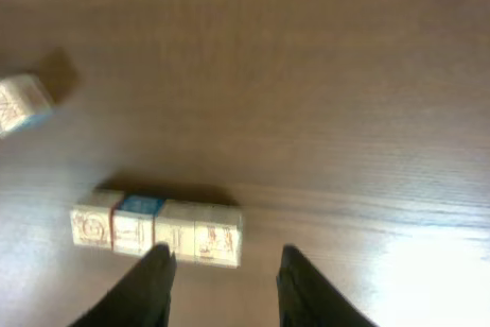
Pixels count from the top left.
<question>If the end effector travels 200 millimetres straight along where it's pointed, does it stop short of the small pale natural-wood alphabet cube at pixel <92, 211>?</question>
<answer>no</answer>
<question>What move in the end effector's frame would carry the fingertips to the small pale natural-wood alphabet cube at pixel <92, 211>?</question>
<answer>Shift 9.8 centimetres left, 8.7 centimetres down and 13.6 centimetres forward.</answer>
